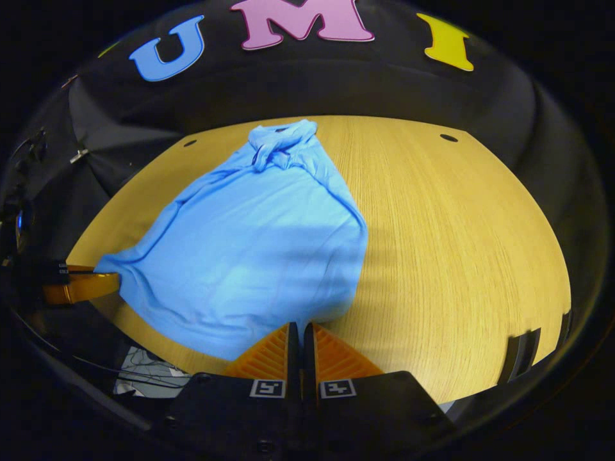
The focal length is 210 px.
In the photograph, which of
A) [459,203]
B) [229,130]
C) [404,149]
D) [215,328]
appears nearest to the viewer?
[215,328]

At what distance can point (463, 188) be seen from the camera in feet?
0.792

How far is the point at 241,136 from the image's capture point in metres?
0.522

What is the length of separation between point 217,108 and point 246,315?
0.754 m

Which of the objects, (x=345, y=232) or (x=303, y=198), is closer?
(x=345, y=232)

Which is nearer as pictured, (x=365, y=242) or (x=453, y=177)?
(x=365, y=242)

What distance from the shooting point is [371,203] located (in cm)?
23.6

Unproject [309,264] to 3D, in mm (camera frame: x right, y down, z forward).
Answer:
(2, 36, 188)

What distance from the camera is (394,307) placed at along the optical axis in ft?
0.482

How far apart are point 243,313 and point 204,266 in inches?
3.10

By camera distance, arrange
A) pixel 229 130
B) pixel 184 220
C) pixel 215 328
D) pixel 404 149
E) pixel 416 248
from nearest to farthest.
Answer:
pixel 215 328 < pixel 416 248 < pixel 184 220 < pixel 404 149 < pixel 229 130

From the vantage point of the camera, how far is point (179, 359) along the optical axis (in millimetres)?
124

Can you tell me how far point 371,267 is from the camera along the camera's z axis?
0.177 meters

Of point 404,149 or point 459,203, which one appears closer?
point 459,203

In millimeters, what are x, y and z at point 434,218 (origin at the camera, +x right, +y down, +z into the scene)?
(149, -17, 209)

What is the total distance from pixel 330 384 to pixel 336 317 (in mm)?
88

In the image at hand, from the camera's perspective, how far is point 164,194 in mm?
336

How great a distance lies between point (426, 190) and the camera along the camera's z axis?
24.5 cm

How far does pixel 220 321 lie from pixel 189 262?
0.091 metres

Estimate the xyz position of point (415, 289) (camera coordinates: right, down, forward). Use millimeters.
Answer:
(94, 57, 154)

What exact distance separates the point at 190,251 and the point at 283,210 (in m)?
0.127

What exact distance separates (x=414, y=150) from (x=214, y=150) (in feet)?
1.541

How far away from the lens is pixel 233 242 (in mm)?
219
